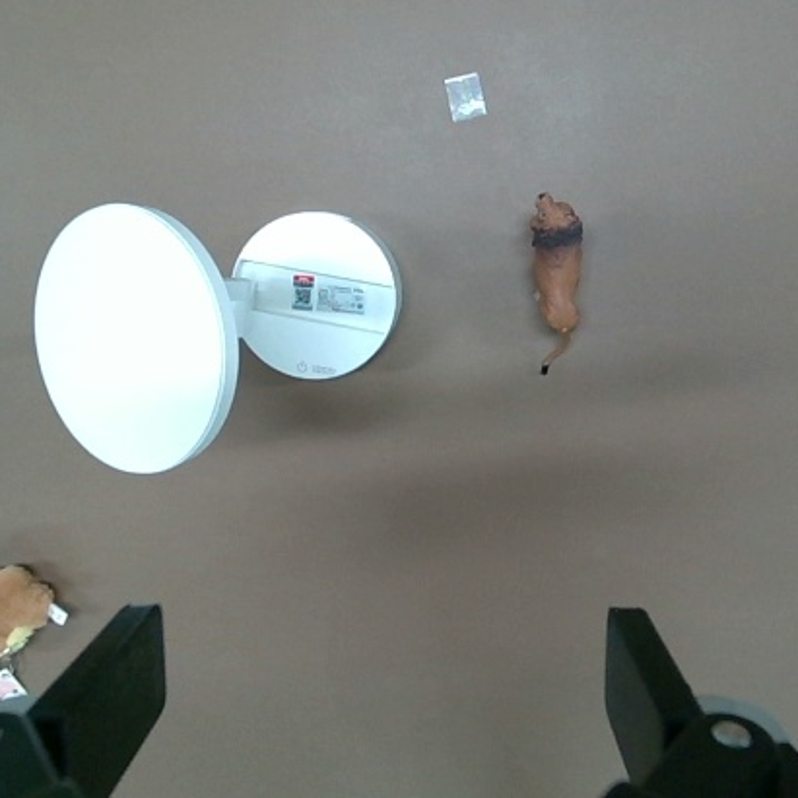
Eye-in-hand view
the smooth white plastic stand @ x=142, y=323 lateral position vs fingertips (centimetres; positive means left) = 11
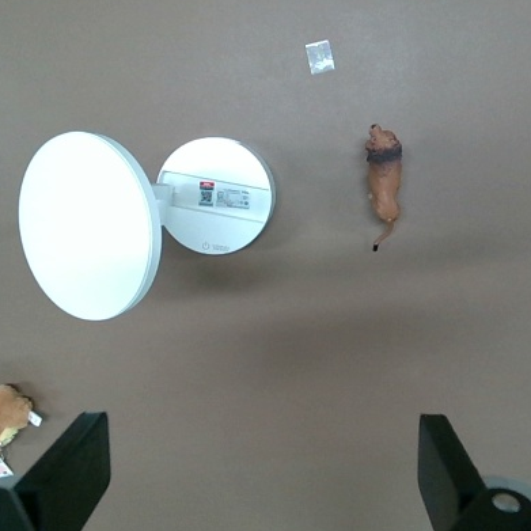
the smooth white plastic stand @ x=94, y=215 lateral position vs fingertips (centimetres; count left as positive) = 11
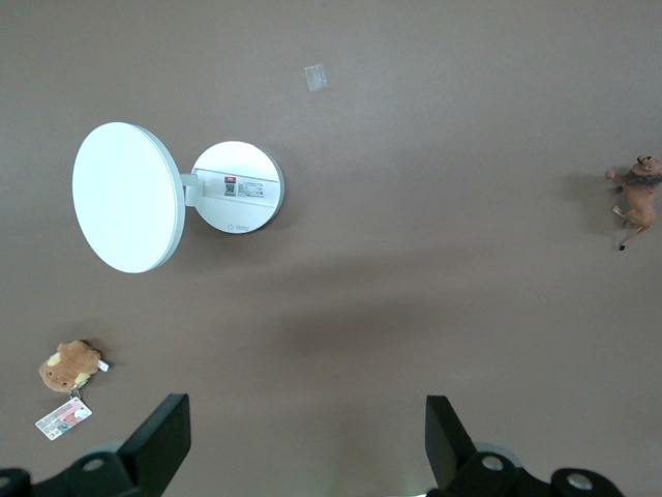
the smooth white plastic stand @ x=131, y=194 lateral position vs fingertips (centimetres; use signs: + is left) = 15
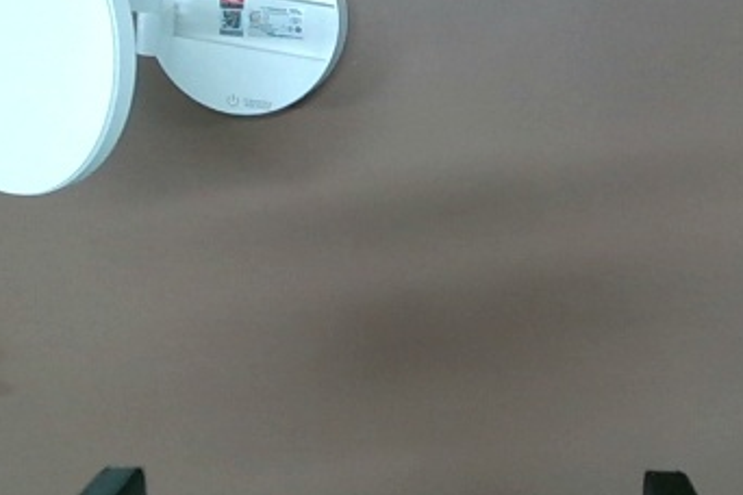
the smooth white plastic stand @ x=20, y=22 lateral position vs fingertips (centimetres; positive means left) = 14
